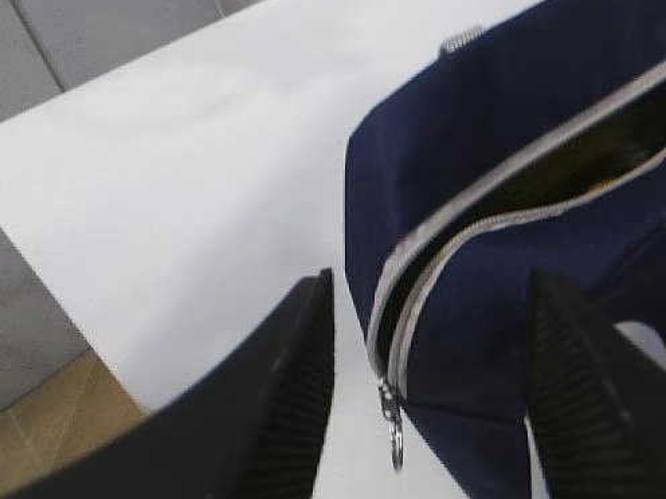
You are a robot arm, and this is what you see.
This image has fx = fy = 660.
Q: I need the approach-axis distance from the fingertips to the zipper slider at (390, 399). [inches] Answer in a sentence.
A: Along where the gripper points, the separation between its tips and the zipper slider at (390, 399) is 4 inches.
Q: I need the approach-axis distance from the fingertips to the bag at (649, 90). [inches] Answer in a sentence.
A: Along where the gripper points, the separation between its tips and the bag at (649, 90) is 6 inches.
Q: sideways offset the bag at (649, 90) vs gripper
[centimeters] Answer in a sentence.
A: With respect to the gripper tips, the lateral displacement of the bag at (649, 90) is 9 centimeters to the right.
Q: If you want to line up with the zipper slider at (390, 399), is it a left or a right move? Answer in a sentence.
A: Aligning the TCP with the zipper slider at (390, 399) requires a shift to the left.
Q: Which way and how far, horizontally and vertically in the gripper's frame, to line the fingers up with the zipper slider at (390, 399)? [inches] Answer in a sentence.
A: The alignment correction needed for the zipper slider at (390, 399) in the gripper's own frame is 1 inch to the left and 5 inches down.
